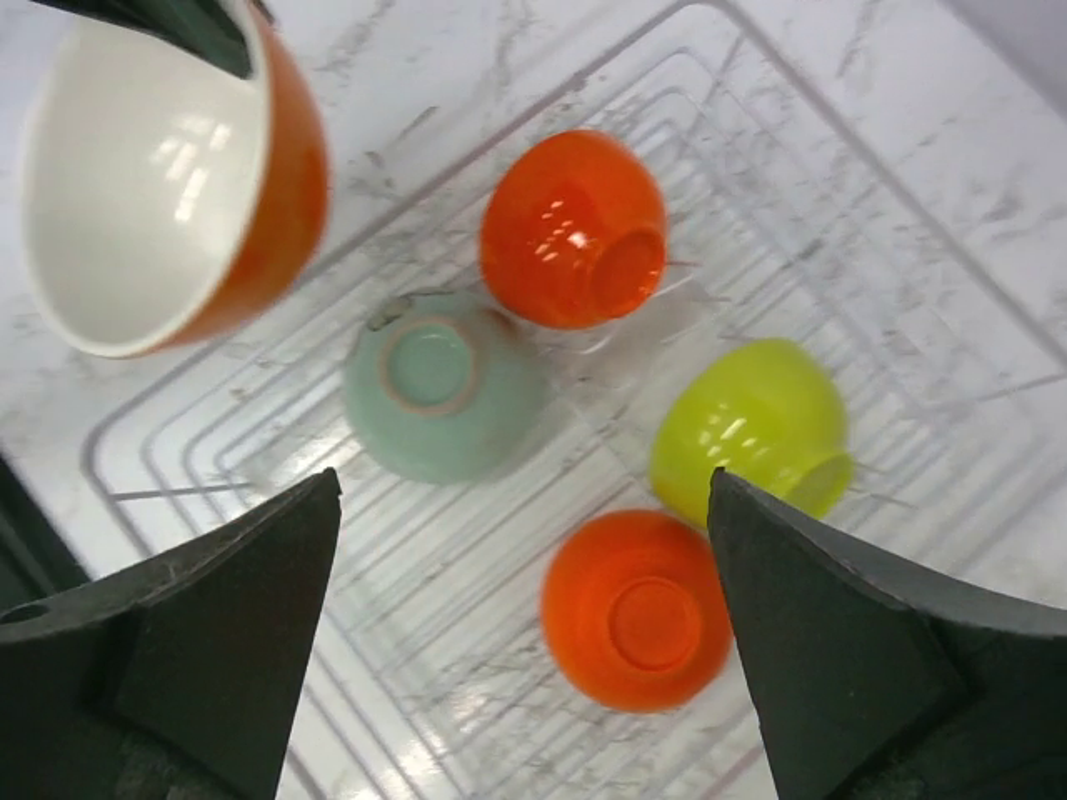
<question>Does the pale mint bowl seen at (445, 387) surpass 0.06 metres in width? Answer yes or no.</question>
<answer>yes</answer>
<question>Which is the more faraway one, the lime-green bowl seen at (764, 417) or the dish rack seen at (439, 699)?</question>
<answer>the dish rack</answer>
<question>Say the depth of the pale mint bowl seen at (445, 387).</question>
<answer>about 0.337 metres</answer>
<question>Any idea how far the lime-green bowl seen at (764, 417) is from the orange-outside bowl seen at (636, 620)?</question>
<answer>about 0.118 metres</answer>
